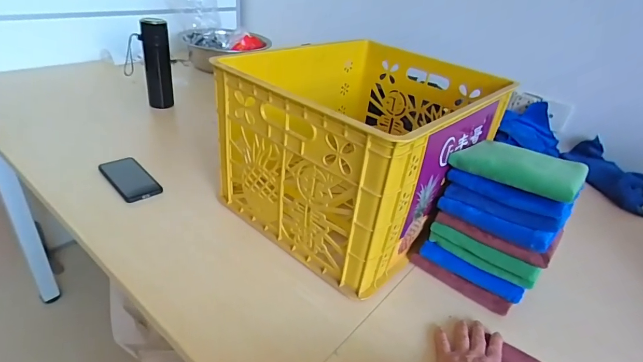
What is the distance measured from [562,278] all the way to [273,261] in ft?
1.911

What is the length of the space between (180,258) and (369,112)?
2.154 feet

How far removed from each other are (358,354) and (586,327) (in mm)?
471

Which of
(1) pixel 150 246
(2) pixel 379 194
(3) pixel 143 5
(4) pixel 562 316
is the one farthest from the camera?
(3) pixel 143 5

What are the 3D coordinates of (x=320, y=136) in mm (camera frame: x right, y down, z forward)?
(-1, -63, 539)

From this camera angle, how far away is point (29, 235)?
1.327 m

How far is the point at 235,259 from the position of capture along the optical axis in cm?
64.8

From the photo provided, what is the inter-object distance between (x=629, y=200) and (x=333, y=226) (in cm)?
98.6

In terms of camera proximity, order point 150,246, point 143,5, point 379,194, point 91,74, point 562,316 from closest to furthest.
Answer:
point 379,194
point 150,246
point 562,316
point 91,74
point 143,5

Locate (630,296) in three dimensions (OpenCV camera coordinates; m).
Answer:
(0.555, 0.207, 0.678)

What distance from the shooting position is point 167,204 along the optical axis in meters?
0.780

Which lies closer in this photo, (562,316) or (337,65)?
(562,316)

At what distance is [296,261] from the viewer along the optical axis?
2.172ft

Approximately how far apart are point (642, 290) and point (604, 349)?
0.133 metres

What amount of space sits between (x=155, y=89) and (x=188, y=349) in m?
0.941

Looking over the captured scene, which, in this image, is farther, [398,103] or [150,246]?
[398,103]

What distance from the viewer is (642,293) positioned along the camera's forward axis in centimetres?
68.6

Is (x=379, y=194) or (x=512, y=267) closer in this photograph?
(x=379, y=194)

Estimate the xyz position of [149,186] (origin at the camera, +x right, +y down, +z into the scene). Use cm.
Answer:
(-37.1, 1.2, 81.2)

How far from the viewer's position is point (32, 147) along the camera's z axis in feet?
2.781

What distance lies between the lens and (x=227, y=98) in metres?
0.664

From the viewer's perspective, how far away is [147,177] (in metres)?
0.840

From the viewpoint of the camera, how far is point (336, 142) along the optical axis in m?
0.525
